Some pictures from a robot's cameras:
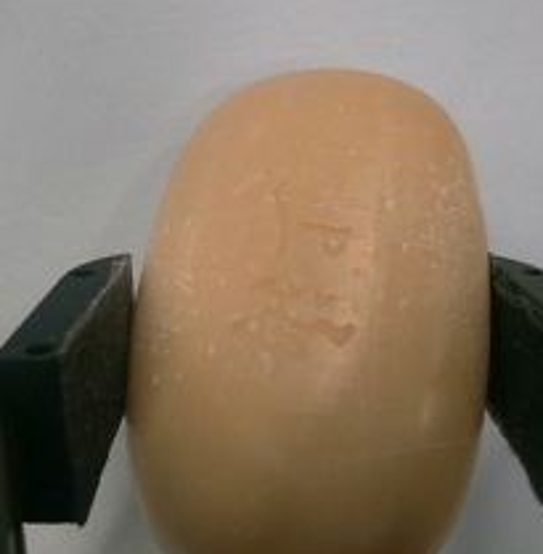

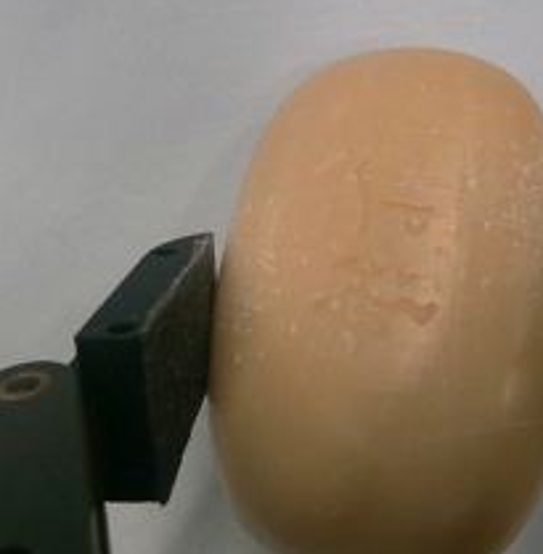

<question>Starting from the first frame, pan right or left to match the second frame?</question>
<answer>Left</answer>
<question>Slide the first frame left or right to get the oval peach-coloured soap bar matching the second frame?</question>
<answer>Right</answer>
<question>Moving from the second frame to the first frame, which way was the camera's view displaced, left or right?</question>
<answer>Right</answer>
